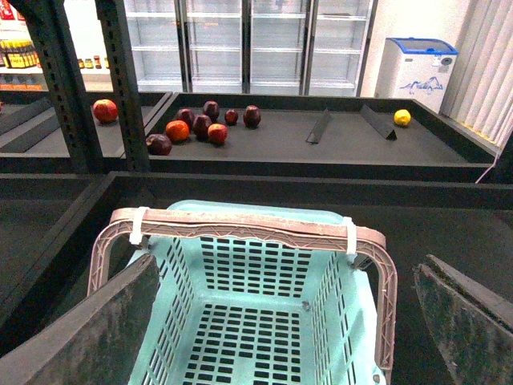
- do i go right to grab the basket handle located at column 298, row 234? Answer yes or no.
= yes
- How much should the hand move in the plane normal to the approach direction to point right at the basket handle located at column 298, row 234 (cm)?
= 3.1 right, 11.2 down
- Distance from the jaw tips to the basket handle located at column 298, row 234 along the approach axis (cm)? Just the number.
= 16.5
